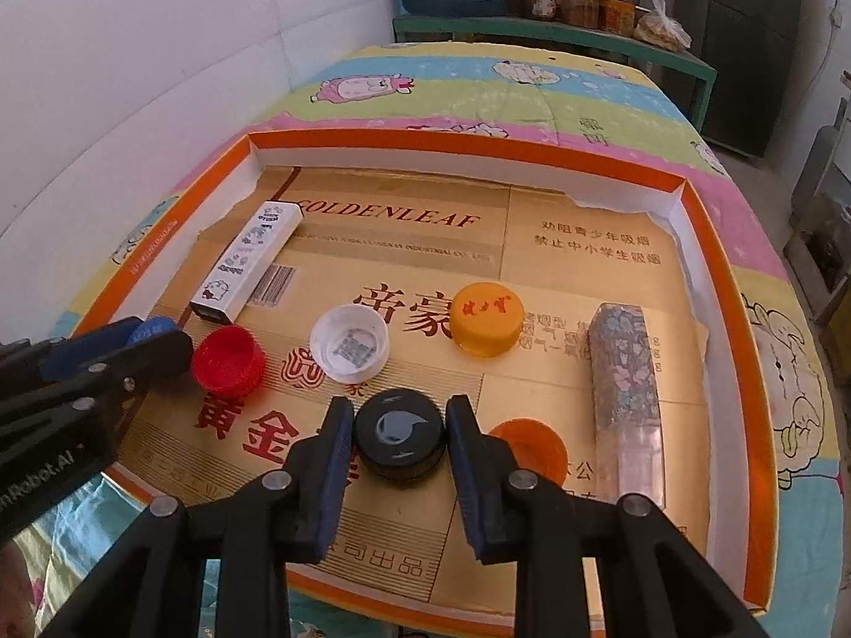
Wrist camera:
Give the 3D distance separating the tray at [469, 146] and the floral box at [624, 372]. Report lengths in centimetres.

15.9

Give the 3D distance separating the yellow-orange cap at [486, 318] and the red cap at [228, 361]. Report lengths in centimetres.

10.9

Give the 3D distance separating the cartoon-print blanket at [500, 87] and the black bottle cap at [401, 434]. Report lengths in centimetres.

38.9

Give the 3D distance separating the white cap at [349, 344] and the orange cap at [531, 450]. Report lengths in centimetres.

8.0

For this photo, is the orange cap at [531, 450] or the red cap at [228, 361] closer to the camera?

orange cap

